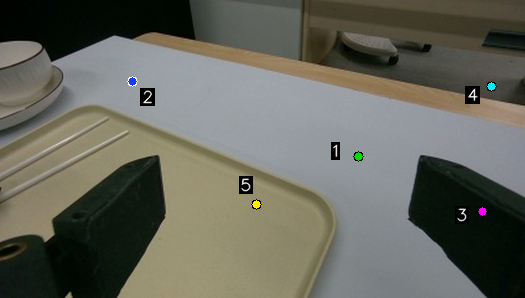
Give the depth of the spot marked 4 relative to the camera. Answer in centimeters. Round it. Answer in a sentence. The camera sees the spot marked 4 at a depth of 139 centimeters.
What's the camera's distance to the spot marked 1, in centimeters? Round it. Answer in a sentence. The z-distance from the camera to the spot marked 1 is 30 centimeters.
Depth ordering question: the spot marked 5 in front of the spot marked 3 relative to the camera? no
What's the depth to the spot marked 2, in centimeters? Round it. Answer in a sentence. Seen from the camera, the spot marked 2 lies at a depth of 44 centimeters.
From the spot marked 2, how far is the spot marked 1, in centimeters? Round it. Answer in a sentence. From the spot marked 2 to the spot marked 1 it is 37 centimeters.
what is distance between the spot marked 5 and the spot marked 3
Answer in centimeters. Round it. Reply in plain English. Straight-line distance, the spot marked 5 to the spot marked 3: 20 centimeters.
